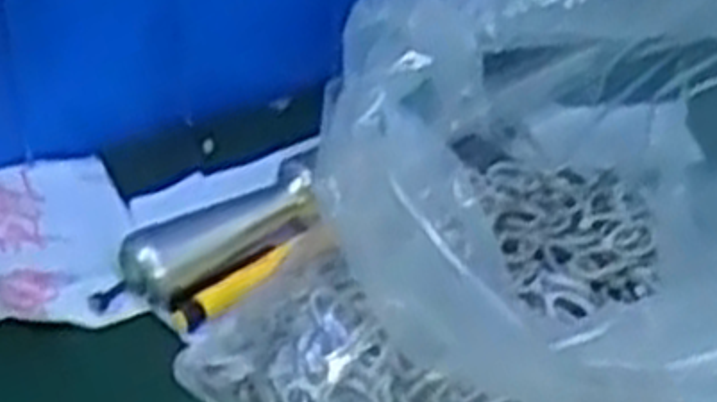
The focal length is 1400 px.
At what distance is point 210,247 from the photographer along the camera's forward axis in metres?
0.411

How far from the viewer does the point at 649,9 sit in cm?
39.9

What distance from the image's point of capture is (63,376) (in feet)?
1.311

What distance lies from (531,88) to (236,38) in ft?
0.348

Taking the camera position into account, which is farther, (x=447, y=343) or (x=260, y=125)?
(x=260, y=125)

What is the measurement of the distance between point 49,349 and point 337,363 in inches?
3.52

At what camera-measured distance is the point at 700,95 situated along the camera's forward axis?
0.385m

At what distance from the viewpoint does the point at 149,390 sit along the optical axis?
0.393 metres

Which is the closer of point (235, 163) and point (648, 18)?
point (648, 18)

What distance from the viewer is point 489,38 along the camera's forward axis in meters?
0.408

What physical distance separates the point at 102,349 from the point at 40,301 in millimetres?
25

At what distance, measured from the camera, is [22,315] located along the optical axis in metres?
0.408

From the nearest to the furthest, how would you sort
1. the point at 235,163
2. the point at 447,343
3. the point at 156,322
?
the point at 447,343
the point at 156,322
the point at 235,163

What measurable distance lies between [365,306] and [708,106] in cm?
10.8

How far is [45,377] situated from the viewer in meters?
0.400

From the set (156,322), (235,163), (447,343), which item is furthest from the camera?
(235,163)

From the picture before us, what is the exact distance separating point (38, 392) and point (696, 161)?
196 millimetres

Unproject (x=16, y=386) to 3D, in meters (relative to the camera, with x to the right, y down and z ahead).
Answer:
(-0.098, 0.054, 0.399)

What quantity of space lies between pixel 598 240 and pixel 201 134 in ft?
0.455

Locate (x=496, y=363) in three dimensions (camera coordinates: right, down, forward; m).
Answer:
(0.035, 0.042, 0.363)

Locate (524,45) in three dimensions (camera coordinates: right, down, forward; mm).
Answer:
(49, -46, 415)

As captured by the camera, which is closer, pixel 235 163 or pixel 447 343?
pixel 447 343

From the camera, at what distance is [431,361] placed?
369 mm
